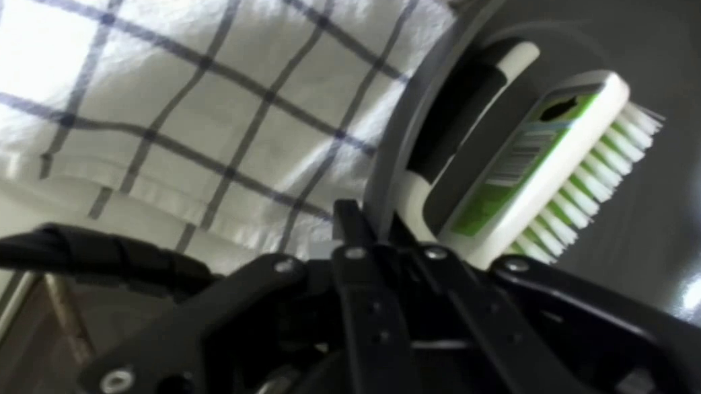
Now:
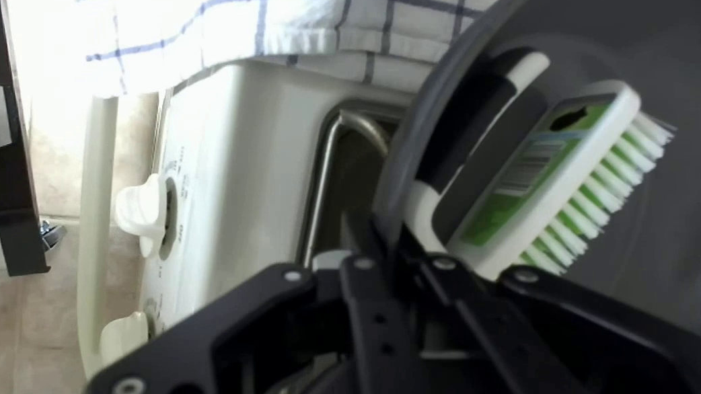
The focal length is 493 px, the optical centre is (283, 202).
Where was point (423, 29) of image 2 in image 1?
[177, 181]
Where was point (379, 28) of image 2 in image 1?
[122, 165]
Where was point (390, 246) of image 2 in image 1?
on the gripper
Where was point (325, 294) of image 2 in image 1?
on the gripper
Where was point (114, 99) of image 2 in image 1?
out of view
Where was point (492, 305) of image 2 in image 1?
on the gripper
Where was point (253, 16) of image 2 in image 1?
out of view
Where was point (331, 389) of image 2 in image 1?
on the gripper
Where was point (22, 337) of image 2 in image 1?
out of view
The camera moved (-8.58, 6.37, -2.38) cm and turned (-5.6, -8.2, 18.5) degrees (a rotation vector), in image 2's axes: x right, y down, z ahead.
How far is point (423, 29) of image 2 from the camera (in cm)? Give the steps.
Match in image 1: (177, 181)
Lens distortion: small
Corrected for the turn = (177, 181) rotated by (5.6, 8.2, -18.5) degrees = (239, 157)
Shift in x = 239 - 423 = -184 px
Pixels from centre = 239 - 283 = -44 px
Depth = (focal length * move right - pixels from centre * move ahead) / shift = (493 * (-8.58) - (-44) * (-2.38)) / (-184) = (-4229.94 - 104.72) / (-184) = -4334.66 / (-184) = 23.6 cm
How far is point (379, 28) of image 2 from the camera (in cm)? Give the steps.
Match in image 1: (122, 165)
Lens distortion: small
Corrected for the turn = (122, 165) rotated by (5.6, 8.2, -18.5) degrees = (184, 160)
Shift in x = 184 - 379 = -195 px
Pixels from centre = 184 - 283 = -99 px
Depth = (focal length * move right - pixels from centre * move ahead) / shift = (493 * (-8.58) - (-99) * (-2.38)) / (-195) = (-4229.94 - 235.62) / (-195) = -4465.56 / (-195) = 22.9 cm
